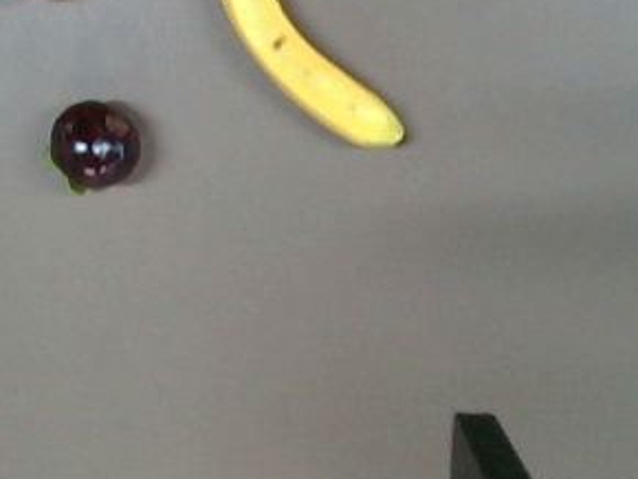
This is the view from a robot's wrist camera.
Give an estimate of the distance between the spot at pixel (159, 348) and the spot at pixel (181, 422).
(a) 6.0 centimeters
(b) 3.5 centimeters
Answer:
a
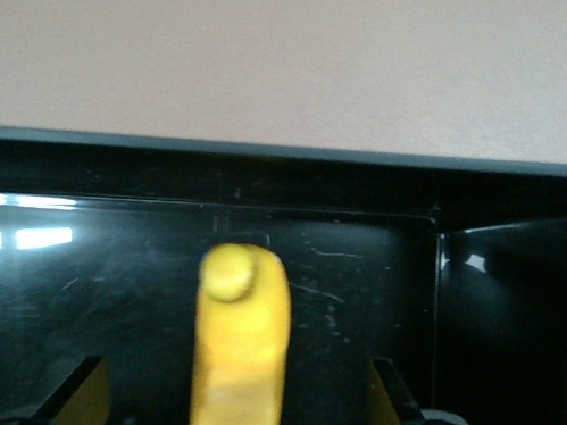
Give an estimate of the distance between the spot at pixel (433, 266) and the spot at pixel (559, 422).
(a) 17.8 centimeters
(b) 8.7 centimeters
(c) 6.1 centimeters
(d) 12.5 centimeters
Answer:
b
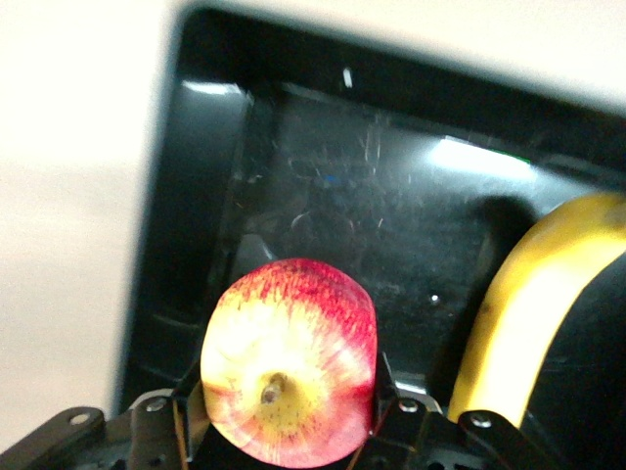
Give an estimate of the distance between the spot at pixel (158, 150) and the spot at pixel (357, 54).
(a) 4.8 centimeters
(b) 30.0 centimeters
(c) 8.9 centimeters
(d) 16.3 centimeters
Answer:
c
